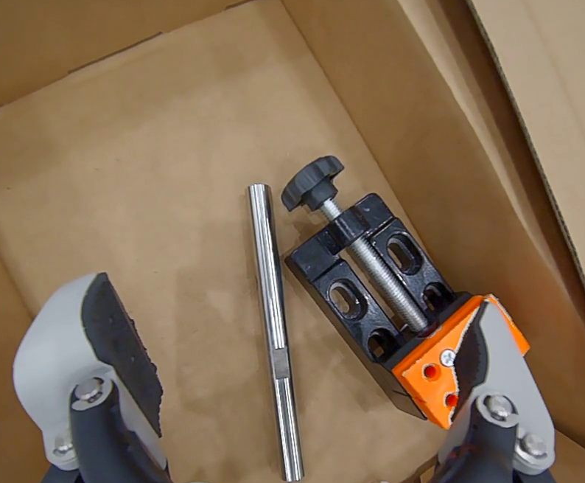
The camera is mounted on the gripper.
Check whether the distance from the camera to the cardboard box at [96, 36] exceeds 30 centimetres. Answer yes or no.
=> no
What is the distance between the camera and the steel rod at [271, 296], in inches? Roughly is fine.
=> It's about 7 inches away.
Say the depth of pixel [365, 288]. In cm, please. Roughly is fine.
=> Looks like 17 centimetres.
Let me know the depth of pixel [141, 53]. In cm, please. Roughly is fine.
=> 20 centimetres or so.
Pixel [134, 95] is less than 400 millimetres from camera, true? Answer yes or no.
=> yes
